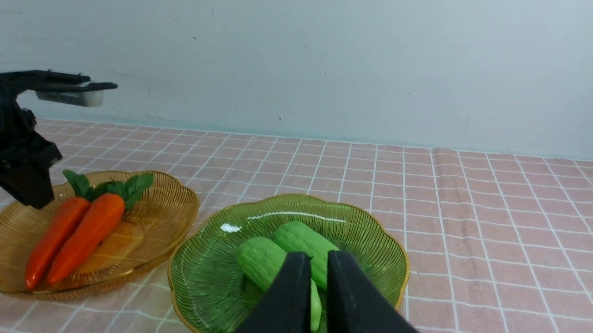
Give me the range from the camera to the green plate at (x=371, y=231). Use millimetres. The green plate at (x=371, y=231) sits about 512 mm away.
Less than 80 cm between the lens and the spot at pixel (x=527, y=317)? yes
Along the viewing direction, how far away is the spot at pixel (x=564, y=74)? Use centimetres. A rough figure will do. Looks like 68 cm.
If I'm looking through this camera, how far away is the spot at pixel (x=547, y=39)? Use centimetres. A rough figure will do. Its depth is about 66 cm.
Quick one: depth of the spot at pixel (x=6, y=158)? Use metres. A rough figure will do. Approximately 0.42 m.
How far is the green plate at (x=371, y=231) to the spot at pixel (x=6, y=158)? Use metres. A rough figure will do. roughly 0.40 m
